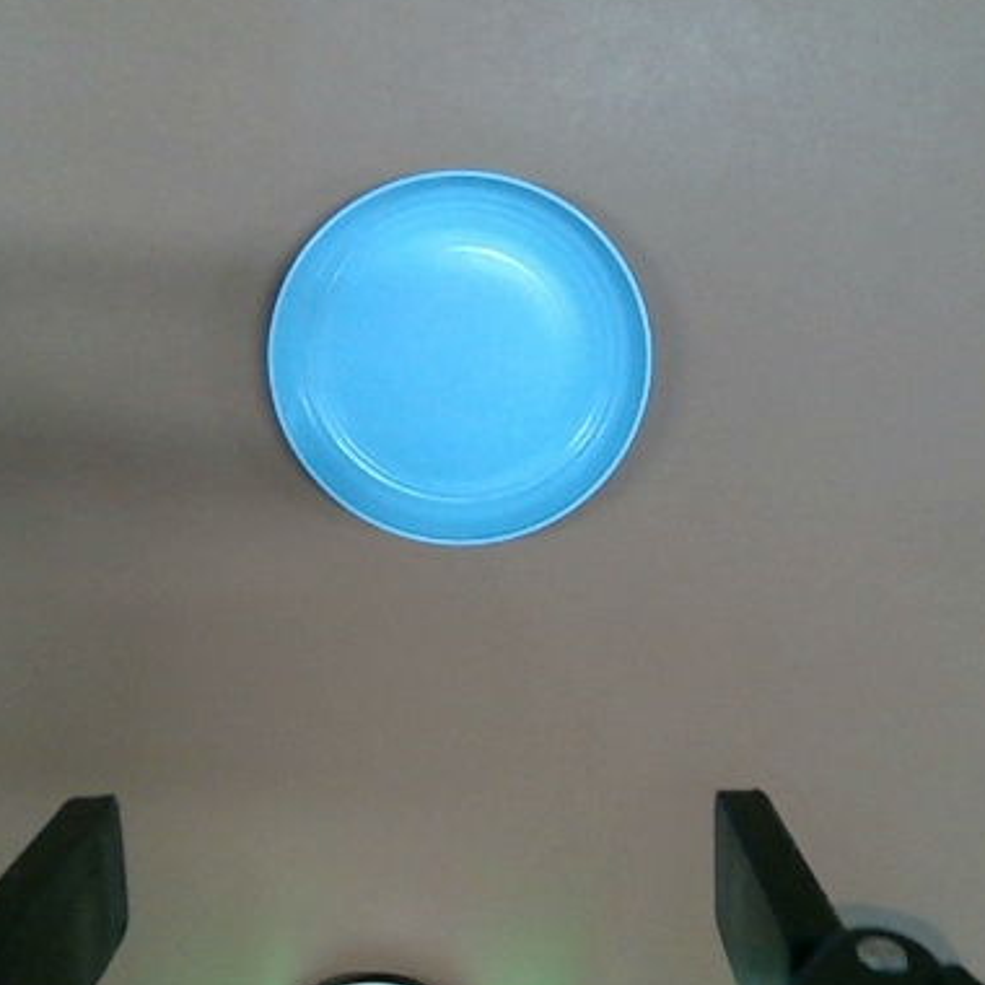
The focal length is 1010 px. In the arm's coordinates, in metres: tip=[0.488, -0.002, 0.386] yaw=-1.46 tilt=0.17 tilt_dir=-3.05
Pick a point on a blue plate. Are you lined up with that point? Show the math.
Blue plate: at (462, 322)
Where the gripper would land: (461, 353)
Offset right in the picture ≈ 0.001 m
Offset up in the picture ≈ 0.017 m
Picture right, in the arm's axes = (cos(yaw), sin(yaw)) = (cos(-1.46), sin(-1.46)) = (0.111, -0.994)
Picture up, in the arm's axes = (-sin(yaw), cos(yaw)) = (0.994, 0.111)
Move = offset right × picture right + offset up × picture up = 0.001 × (0.111, -0.994) + 0.017 × (0.994, 0.111) = (0.017, 0.001) m
Target = tip + move = (0.488, -0.002) + (0.017, 0.001) = (0.505, -0.001) m
Distance to move = √(0.017² + 0.001²) = 0.017 m
Lined up (within 0.02 m)? 0.017 < 0.02, so yes
